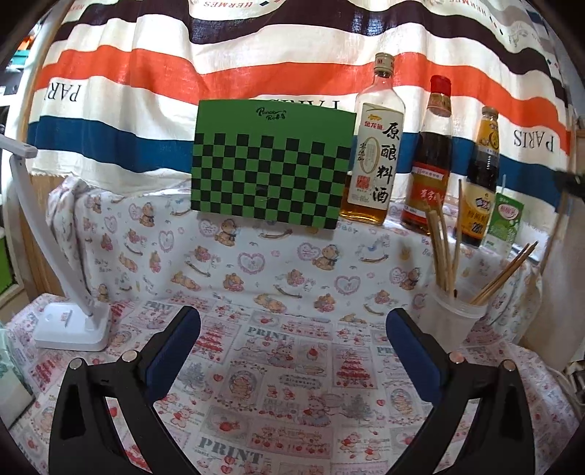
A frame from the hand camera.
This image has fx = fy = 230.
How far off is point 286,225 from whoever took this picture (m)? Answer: The camera is 0.269 m from point 286,225.
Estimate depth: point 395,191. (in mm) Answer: The depth is 315 mm.
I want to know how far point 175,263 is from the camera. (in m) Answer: Point 175,263 sits about 0.294 m away.
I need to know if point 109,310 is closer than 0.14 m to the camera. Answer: no
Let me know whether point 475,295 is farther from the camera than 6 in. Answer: yes
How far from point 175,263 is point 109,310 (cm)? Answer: Best guess: 12.5 cm.
